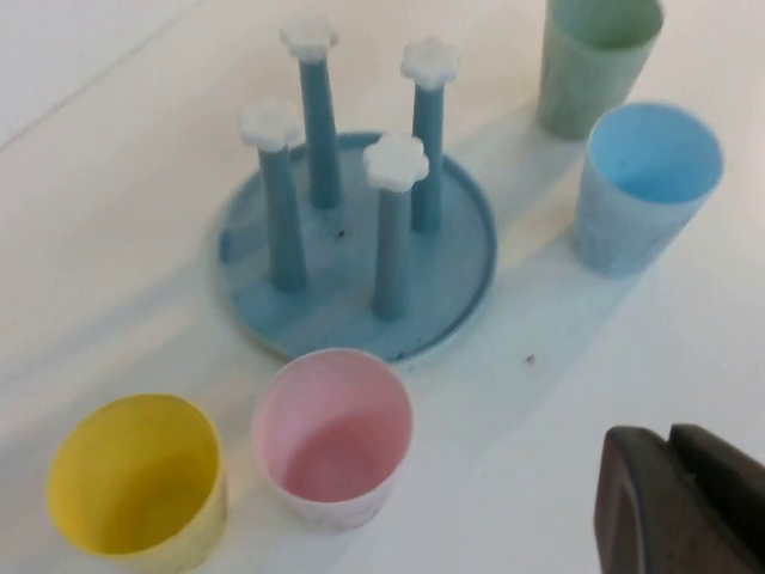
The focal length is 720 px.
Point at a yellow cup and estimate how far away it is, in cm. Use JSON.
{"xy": [136, 484], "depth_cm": 39.2}
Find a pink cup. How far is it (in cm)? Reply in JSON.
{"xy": [332, 419], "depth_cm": 40.7}
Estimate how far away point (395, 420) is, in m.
0.368
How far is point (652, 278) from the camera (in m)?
0.481
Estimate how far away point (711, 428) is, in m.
0.430
